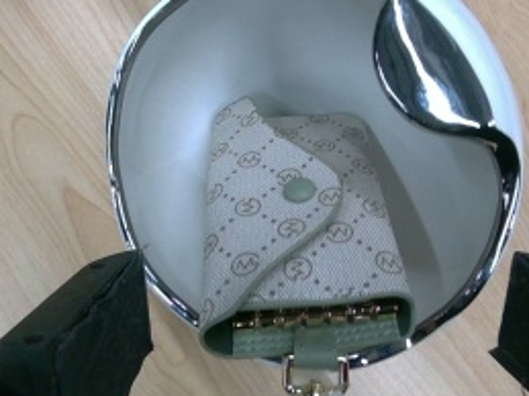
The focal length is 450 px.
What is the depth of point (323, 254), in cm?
13.3
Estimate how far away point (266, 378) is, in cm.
21.6
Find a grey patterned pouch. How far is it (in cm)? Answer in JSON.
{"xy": [309, 299], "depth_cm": 12.5}
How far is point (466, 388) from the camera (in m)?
0.23
